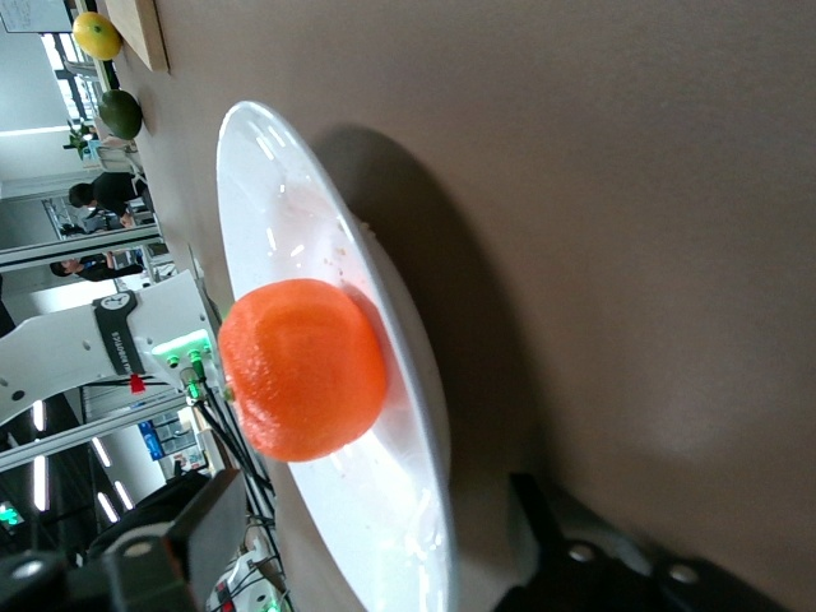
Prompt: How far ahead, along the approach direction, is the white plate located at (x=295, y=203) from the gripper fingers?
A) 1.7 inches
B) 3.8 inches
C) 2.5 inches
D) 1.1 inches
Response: C

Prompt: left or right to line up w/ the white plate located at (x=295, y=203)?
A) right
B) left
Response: B

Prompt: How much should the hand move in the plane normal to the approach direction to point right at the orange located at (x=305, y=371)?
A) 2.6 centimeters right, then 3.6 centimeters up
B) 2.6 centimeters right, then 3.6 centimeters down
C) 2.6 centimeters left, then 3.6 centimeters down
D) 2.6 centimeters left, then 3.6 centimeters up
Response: D

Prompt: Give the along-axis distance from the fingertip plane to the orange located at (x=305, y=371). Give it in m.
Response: 0.013 meters

